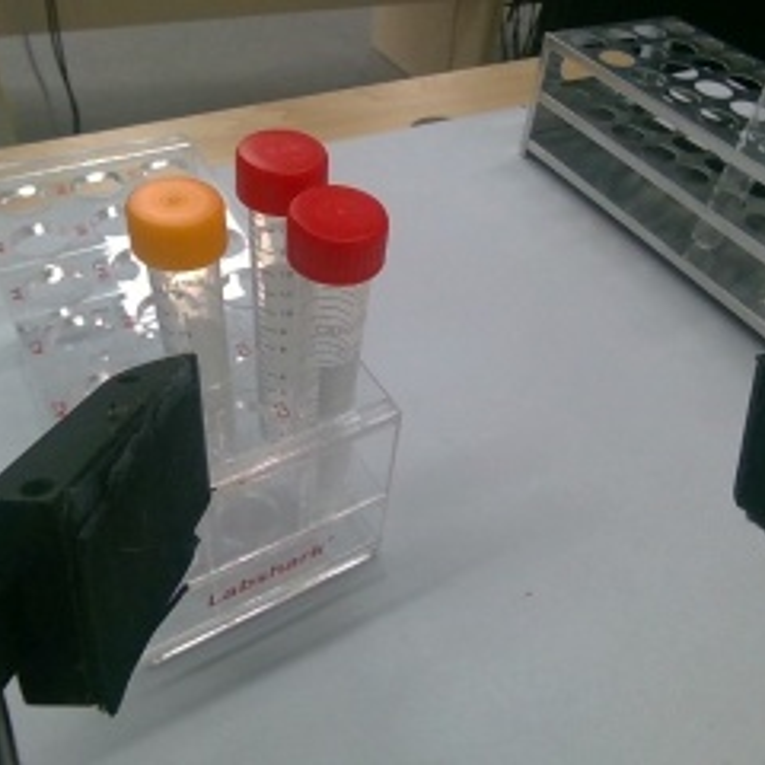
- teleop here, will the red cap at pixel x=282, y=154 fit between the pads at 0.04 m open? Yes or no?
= Yes.
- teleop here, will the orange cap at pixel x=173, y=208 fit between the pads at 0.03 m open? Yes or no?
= Yes.
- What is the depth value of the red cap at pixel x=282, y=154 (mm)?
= 154
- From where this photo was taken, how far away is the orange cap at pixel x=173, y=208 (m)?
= 0.144
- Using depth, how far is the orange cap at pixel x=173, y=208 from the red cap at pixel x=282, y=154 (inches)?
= 1.1
